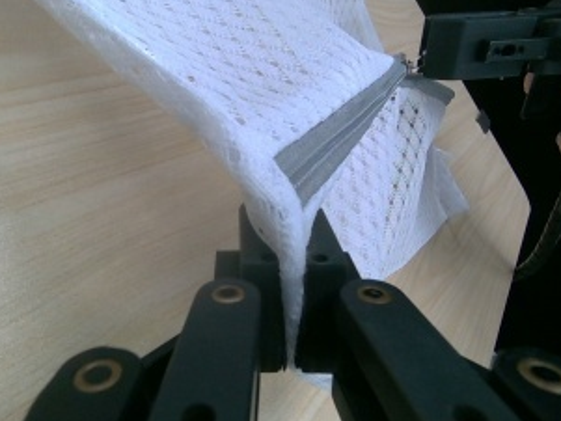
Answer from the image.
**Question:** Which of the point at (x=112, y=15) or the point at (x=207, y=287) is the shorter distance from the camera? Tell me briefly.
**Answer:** The point at (x=207, y=287) is the nearer one.

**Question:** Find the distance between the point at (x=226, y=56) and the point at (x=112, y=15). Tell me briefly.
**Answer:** I get 48 millimetres.

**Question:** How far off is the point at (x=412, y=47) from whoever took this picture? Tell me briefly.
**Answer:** Maybe 434 millimetres.

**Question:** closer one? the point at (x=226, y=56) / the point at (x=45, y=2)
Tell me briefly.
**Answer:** I'd say the point at (x=45, y=2).

